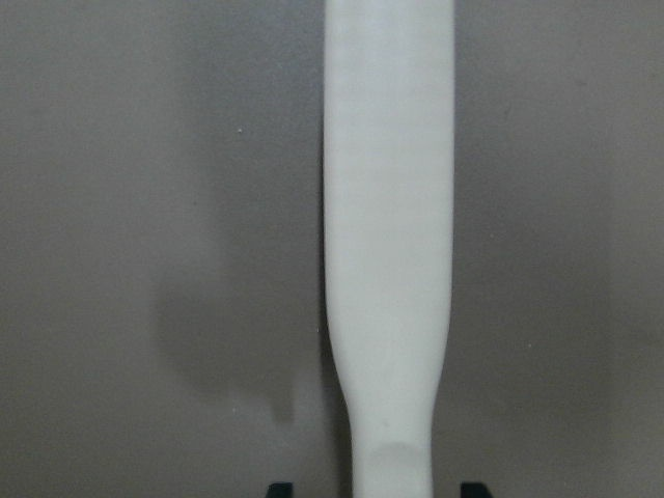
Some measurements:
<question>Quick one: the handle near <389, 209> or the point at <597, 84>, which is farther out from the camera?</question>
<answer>point at <597, 84></answer>
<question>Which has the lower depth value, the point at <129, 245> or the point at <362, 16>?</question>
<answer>point at <362, 16></answer>
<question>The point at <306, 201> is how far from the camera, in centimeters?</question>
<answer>19.8</answer>
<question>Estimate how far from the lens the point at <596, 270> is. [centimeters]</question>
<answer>20.0</answer>
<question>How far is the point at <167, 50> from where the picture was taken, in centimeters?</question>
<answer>19.6</answer>
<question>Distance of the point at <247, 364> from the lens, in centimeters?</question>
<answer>19.9</answer>
